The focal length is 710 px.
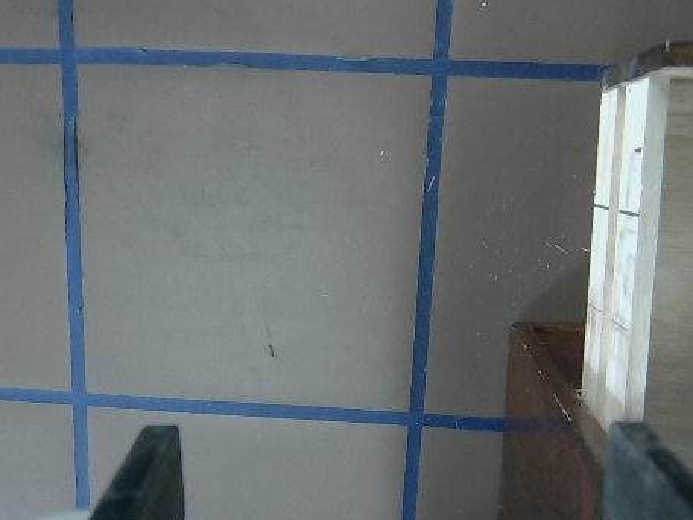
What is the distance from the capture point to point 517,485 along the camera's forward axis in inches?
17.26

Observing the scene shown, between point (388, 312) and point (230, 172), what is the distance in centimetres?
14.0

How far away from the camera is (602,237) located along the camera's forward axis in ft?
1.102

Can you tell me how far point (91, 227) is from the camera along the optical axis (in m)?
0.477

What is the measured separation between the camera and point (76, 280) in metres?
0.485

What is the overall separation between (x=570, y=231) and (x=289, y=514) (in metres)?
0.278

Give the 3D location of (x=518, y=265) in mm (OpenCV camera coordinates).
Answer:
(113, 3, 466)

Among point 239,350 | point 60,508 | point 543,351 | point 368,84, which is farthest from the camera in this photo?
point 60,508

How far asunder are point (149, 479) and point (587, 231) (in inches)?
15.41

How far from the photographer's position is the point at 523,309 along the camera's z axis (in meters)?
0.472

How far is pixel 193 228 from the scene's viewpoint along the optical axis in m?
0.474

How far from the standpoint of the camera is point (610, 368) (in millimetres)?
322

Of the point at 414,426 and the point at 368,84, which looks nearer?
the point at 368,84

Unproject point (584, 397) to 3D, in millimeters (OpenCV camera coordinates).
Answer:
(118, 68, 354)

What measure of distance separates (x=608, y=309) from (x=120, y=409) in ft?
1.118

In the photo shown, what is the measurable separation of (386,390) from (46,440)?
0.248m

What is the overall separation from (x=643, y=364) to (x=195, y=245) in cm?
29.1

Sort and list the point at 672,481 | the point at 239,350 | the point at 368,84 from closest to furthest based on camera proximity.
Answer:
1. the point at 672,481
2. the point at 368,84
3. the point at 239,350

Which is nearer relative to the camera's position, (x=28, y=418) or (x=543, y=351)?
(x=543, y=351)

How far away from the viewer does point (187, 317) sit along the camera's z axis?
0.486 m

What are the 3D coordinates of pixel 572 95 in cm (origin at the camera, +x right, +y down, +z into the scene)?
(14.1, -10.3, 44.4)

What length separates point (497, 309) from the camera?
47.3cm

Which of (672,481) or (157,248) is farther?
(157,248)
